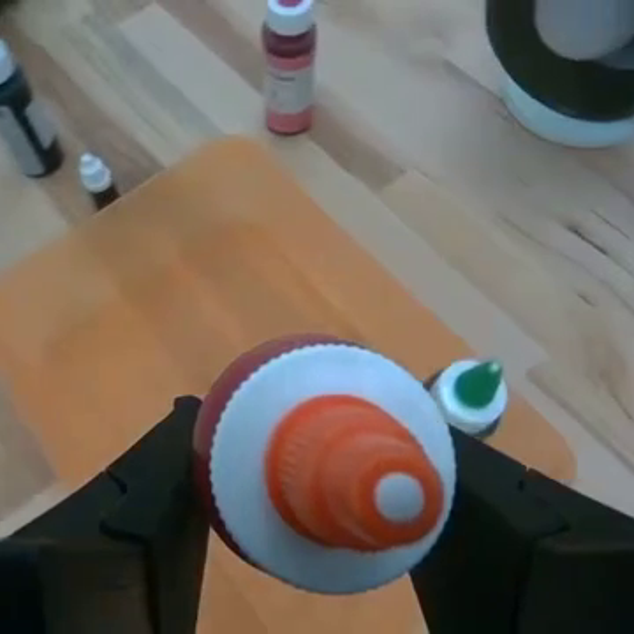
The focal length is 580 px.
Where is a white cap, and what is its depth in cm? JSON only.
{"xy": [95, 178], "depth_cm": 36.8}
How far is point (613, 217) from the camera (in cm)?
36.9
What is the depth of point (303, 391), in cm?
7.2
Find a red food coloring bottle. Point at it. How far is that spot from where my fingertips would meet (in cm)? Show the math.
Where the fingertips would meet: pixel (297, 419), depth ≈ 10.9 cm
Red food coloring bottle: pixel (296, 122), depth ≈ 40.5 cm
Forward = object depth - fingertip depth = 40.5 - 10.9 = 29.6 cm
Right of the fingertips ≈ 2.8 cm
Down from the fingertips ≈ -15.9 cm
Total distance = sqrt(forward^2 + right^2 + down^2) = sqrt(29.6^2 + 2.8^2 + (-15.9)^2) = 33.7 cm
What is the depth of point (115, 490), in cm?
6.9
